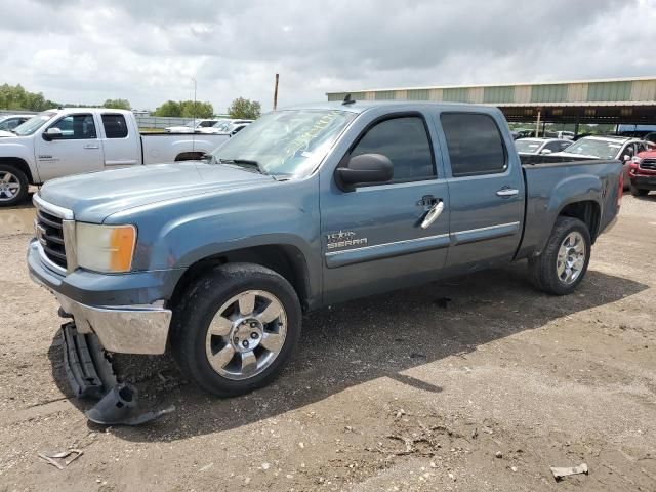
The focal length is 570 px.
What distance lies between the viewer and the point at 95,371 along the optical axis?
362 cm

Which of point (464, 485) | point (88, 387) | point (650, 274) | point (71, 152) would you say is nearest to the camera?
point (464, 485)

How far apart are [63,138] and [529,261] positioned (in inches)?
357

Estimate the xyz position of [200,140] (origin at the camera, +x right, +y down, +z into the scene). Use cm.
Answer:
(-273, -225, 1220)

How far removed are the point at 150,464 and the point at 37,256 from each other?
1717 millimetres

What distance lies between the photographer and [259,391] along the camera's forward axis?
3605mm

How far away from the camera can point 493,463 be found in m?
2.96

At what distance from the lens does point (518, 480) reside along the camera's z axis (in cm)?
284

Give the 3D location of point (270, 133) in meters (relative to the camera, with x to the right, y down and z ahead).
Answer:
(-0.46, -0.89, 4.52)

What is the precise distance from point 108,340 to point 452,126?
10.1 ft

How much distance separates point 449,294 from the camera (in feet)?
18.7

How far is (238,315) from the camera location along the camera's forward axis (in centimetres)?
346

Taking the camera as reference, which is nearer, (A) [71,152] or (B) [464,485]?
(B) [464,485]

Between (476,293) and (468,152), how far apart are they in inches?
66.6

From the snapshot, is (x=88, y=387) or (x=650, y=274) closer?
(x=88, y=387)

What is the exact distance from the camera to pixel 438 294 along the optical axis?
224 inches

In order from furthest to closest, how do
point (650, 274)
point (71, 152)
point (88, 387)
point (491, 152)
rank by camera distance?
1. point (71, 152)
2. point (650, 274)
3. point (491, 152)
4. point (88, 387)

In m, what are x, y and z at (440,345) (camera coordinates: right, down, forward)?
(0.87, 0.78, 4.43)

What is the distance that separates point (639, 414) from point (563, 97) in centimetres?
3475

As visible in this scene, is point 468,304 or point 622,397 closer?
point 622,397

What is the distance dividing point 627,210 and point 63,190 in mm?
12464

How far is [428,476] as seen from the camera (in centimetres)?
284

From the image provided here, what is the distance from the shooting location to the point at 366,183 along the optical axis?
3.98 meters
